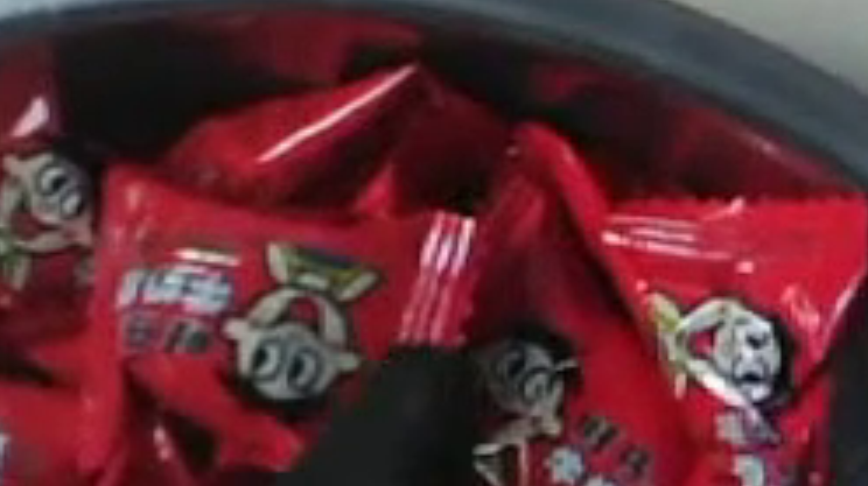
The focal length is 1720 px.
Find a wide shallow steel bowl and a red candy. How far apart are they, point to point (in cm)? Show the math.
Wide shallow steel bowl: at (635, 71), depth ≈ 17.2 cm
Red candy: at (243, 316), depth ≈ 16.6 cm
Difference across the image ≈ 4.4 cm
Depth difference = 17.2 - 16.6 = 0.6 cm
Straight-line distance = sqrt(difference across the image^2 + depth difference^2) = sqrt(4.4^2 + 0.6^2) = 4.4 cm
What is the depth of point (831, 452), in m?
0.115
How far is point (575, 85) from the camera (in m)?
0.179
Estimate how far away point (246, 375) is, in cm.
16.5
